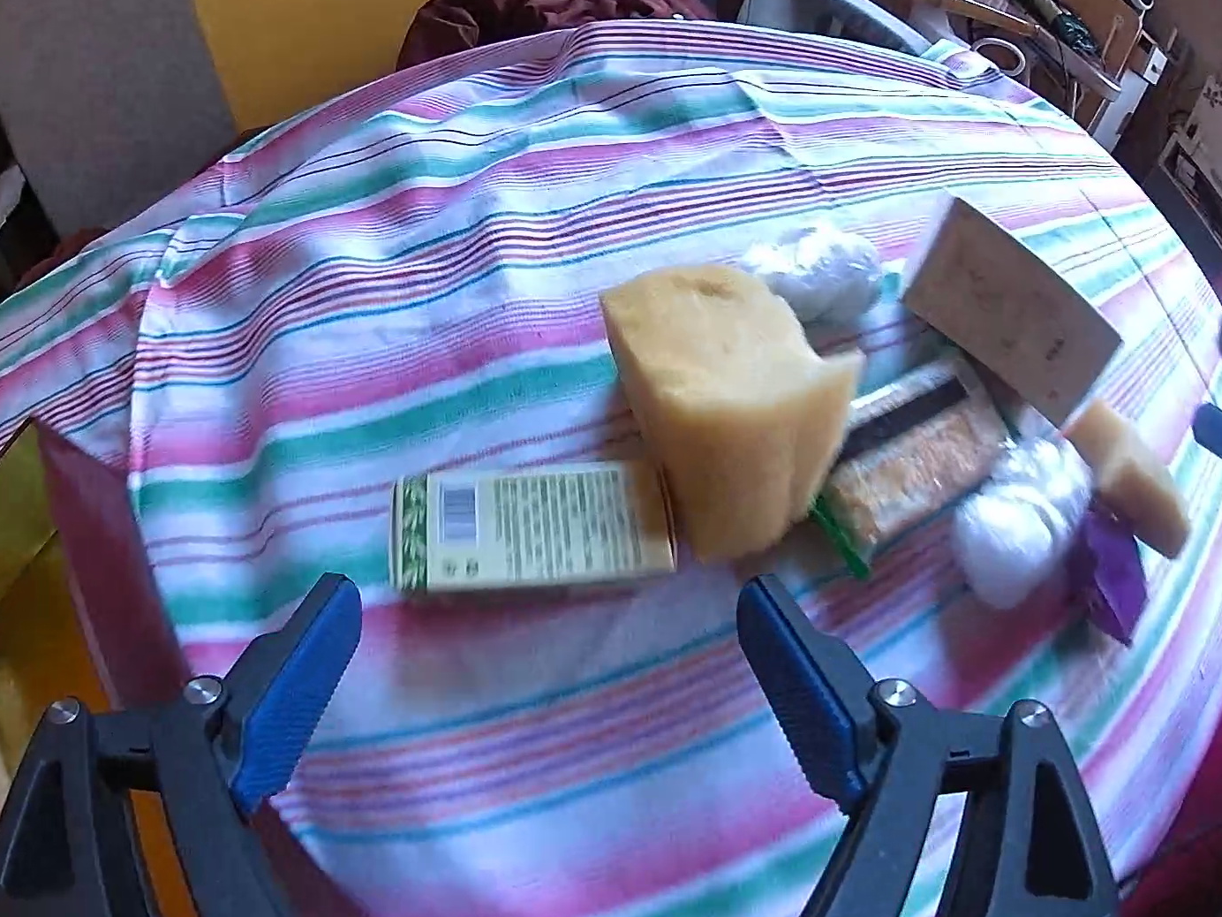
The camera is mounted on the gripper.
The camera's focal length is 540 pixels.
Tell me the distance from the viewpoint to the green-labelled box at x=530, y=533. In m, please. 0.131 m
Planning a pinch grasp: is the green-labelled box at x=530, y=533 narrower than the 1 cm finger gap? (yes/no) no
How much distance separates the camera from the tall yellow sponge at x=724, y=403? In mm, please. 119 mm
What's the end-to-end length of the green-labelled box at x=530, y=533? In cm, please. 7.0 cm
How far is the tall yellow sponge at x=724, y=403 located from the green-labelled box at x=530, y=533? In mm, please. 56 mm
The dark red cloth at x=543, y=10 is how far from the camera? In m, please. 0.374 m
